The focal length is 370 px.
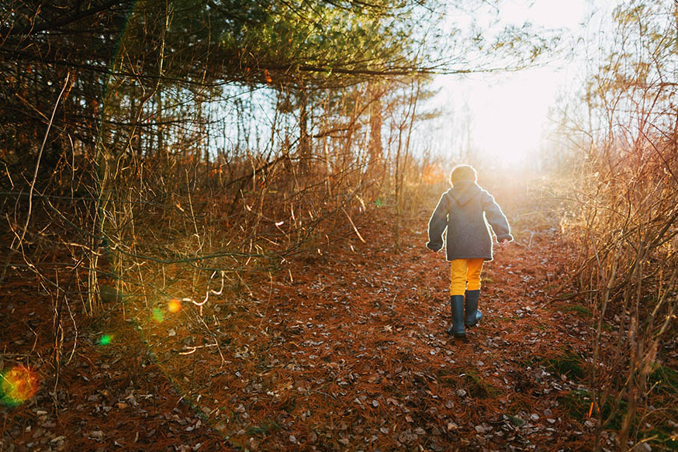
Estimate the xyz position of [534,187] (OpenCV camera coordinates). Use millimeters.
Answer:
(2856, -567, 5464)

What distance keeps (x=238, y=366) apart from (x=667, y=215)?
13.1 ft

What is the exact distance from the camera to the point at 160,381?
316 centimetres

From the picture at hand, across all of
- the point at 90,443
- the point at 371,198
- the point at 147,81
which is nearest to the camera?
the point at 90,443

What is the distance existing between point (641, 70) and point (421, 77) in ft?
8.93

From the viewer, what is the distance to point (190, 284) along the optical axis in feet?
15.0

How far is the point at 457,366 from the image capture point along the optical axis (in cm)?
346

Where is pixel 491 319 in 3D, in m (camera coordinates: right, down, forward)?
(1.78, 1.10, 4.39)

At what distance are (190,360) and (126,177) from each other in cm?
181

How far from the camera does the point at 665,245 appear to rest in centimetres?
397

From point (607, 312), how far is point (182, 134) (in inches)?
207

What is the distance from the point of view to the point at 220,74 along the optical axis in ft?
16.0

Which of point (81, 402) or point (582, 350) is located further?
point (582, 350)

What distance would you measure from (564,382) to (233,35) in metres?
5.36

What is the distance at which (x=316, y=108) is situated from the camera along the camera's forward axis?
7.32 m

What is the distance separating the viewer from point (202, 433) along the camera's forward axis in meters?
2.70

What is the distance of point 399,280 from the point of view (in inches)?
232

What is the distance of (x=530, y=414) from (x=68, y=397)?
11.5ft

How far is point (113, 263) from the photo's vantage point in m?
3.59

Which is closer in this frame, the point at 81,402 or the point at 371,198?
the point at 81,402

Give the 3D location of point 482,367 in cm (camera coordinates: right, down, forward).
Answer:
(132, 129, 343)

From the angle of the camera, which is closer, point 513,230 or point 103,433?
point 103,433

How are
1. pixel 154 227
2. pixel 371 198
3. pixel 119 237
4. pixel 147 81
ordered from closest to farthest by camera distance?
pixel 119 237, pixel 147 81, pixel 154 227, pixel 371 198
